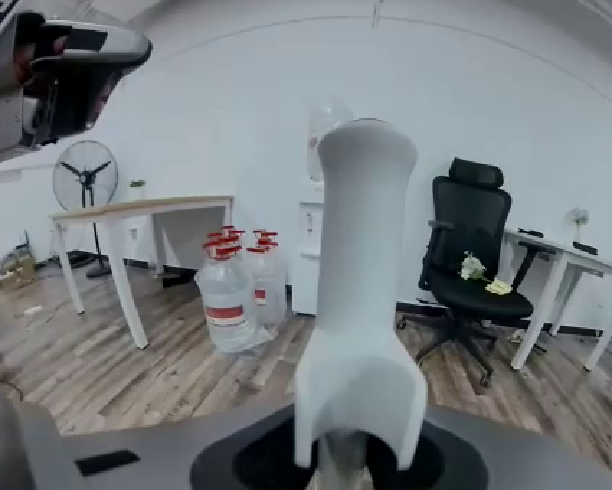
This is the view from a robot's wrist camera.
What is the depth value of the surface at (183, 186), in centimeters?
Depth: 180.8 centimeters.
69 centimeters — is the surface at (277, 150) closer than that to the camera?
No
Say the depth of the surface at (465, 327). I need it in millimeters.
Depth: 961 millimeters.
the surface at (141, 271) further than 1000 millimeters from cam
Yes
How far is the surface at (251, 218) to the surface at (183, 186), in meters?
Best guess: 0.720 meters.
